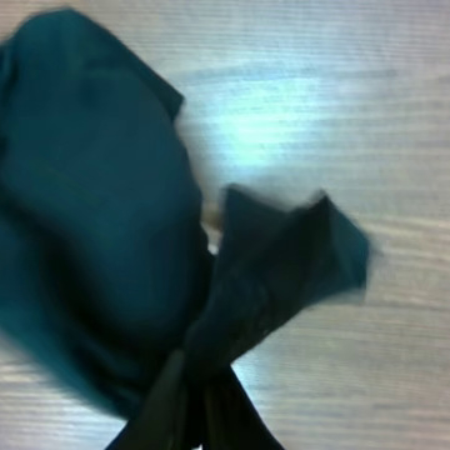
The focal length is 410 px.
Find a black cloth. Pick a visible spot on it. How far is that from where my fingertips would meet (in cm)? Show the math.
Where the fingertips would meet: pixel (194, 372), depth: about 9.5 cm
Black cloth: pixel (36, 211), depth: about 36.2 cm
Ahead = object depth - fingertip depth = 36.2 - 9.5 = 26.7 cm
Right of the fingertips: about -14.1 cm
Down from the fingertips: about -4.5 cm
Total distance = sqrt(ahead^2 + right^2 + down^2) = sqrt(26.7^2 + (-14.1)^2 + (-4.5)^2) = 30.5 cm
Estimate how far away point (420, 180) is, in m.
0.331
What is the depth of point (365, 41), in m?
0.324
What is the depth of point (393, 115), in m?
0.328
